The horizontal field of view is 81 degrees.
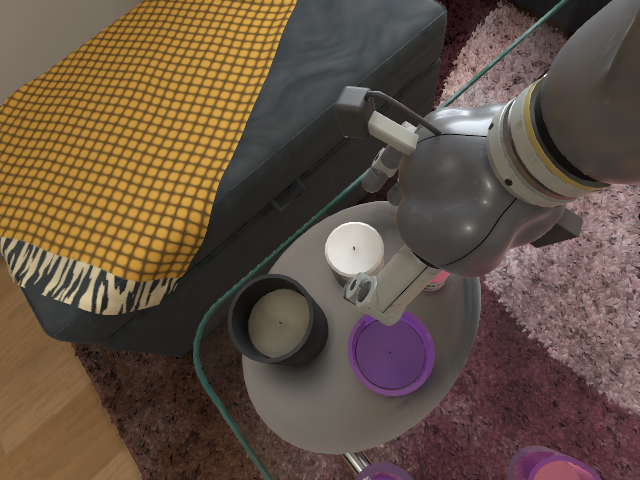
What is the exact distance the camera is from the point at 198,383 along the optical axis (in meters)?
0.91

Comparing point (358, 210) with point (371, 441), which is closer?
point (371, 441)

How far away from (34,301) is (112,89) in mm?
392

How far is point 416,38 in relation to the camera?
2.142 ft

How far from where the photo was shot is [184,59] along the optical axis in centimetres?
69.3

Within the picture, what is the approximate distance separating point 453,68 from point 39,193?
1.07 m

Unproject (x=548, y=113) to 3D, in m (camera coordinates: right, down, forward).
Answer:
(0.093, -0.051, 0.153)

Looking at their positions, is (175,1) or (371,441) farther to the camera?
(175,1)

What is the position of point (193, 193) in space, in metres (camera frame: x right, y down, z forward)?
(-0.200, -0.074, 0.597)

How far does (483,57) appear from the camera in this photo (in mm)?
1113

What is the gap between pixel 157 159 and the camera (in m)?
0.63

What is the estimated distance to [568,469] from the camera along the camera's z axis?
1.164 feet

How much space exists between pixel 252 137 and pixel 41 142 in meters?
0.40

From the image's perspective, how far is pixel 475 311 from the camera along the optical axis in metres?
0.43

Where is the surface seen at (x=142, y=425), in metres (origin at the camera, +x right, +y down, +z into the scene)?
(-0.424, 0.443, 0.901)

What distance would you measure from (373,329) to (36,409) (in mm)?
1014

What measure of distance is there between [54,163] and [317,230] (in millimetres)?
504

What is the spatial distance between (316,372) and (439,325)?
15.3 centimetres

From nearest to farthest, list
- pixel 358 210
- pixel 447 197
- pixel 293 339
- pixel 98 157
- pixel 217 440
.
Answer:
pixel 447 197 < pixel 293 339 < pixel 358 210 < pixel 98 157 < pixel 217 440

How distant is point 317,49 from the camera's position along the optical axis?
2.176ft

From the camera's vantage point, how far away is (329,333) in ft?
1.48

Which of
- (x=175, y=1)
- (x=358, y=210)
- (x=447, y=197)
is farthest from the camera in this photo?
(x=175, y=1)
